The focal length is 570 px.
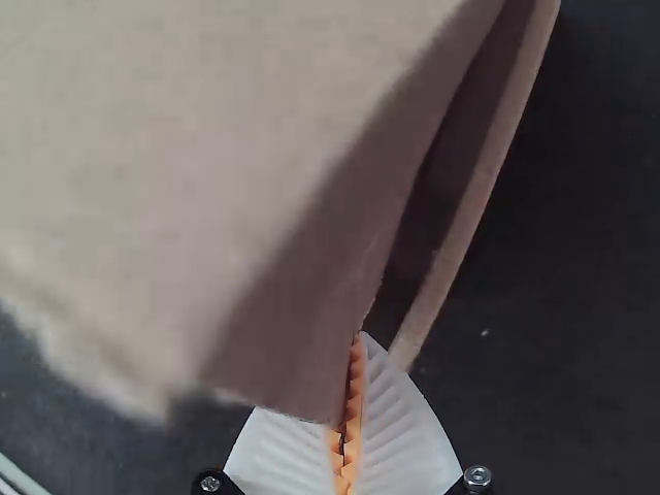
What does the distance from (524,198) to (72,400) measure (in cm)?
25.1

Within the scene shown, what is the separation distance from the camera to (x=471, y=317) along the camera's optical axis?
0.21 metres

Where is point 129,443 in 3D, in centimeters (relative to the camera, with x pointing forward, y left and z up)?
(26.9, 11.1, -9.8)

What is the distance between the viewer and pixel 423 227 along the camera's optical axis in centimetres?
20.9

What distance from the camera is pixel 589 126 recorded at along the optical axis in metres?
0.19

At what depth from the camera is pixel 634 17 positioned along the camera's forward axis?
171mm

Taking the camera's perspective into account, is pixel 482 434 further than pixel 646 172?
Yes

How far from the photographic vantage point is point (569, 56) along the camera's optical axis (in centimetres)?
18.3

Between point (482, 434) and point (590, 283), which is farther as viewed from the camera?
point (482, 434)

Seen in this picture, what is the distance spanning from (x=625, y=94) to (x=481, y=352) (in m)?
0.12

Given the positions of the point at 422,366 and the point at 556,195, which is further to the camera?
the point at 422,366

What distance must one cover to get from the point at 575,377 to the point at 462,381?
0.154 ft

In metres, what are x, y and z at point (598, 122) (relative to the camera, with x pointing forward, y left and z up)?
(0.185, -0.097, 0.051)

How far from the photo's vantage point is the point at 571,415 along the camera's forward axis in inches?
8.10

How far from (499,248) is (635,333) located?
0.220 feet

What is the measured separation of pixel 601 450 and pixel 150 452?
0.719 feet

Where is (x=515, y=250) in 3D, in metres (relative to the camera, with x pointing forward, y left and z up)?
(0.202, -0.066, 0.004)

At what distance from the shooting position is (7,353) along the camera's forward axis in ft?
0.94

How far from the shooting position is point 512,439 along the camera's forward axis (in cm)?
21.5

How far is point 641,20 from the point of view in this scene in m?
0.17

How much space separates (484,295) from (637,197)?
7.3 centimetres
